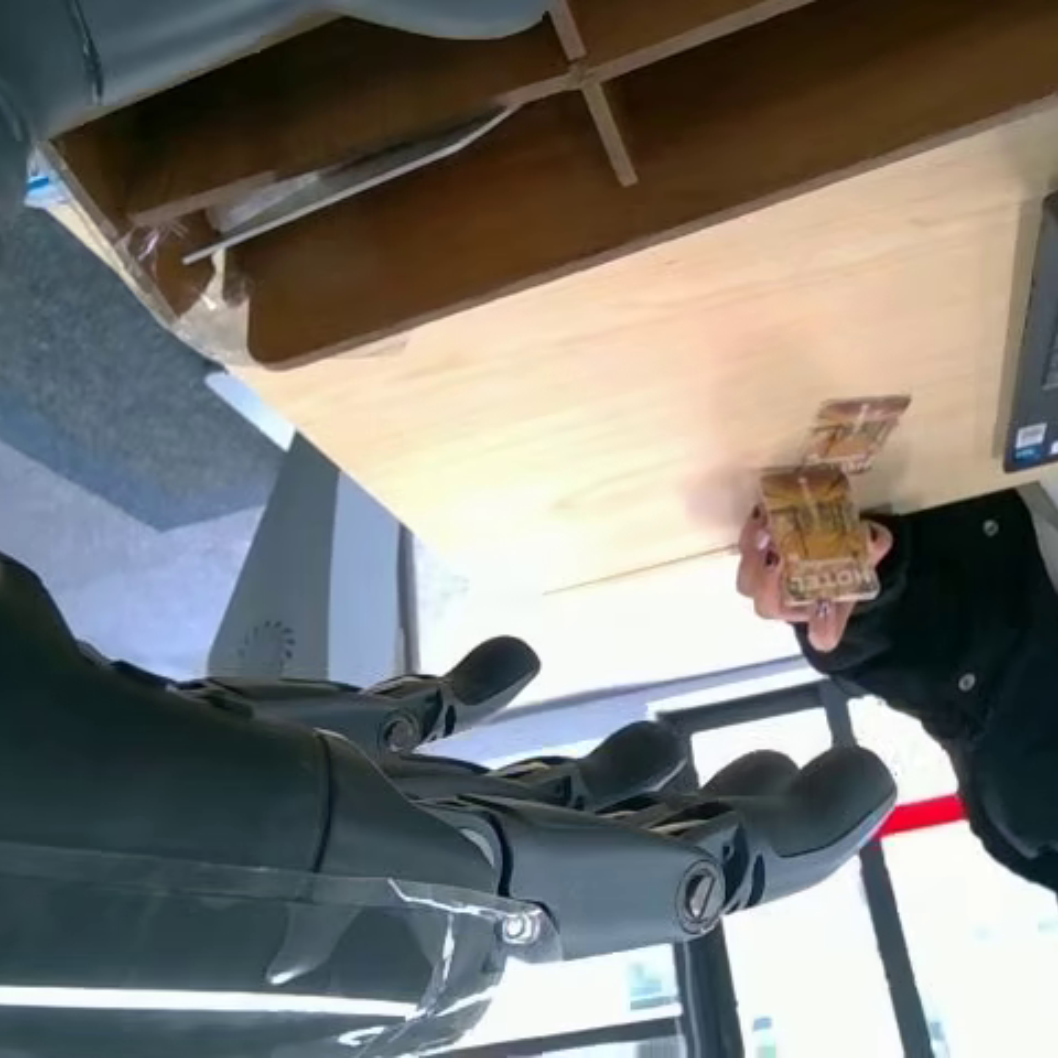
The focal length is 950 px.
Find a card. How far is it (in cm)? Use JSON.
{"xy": [821, 541], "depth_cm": 55.8}
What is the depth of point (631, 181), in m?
0.20
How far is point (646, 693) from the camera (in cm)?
348.7
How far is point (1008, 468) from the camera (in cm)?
61.3
